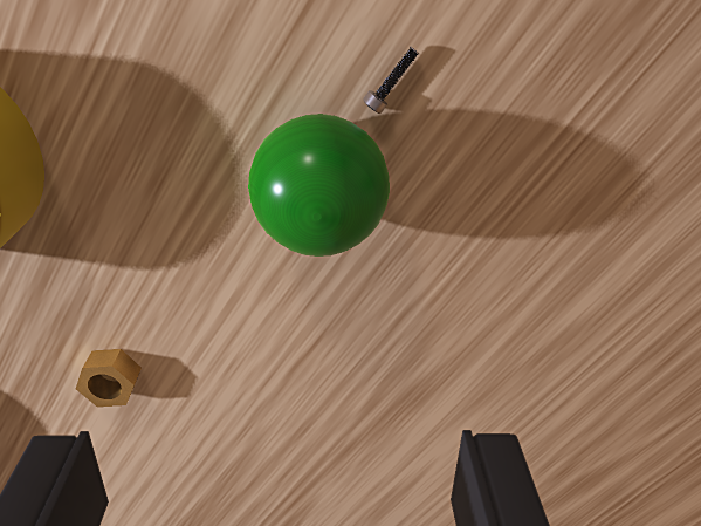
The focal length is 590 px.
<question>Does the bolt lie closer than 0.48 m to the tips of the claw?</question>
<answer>yes</answer>
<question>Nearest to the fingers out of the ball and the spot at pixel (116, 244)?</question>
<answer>the ball</answer>
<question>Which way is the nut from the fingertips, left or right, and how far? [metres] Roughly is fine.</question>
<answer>0.13 m to the left</answer>
